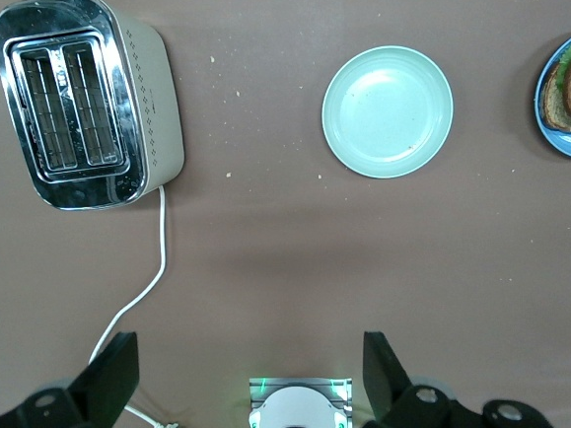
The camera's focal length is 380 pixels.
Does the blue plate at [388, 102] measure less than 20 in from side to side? yes
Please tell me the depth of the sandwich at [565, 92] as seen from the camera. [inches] 21.5 in
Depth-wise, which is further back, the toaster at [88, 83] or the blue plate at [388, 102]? the blue plate
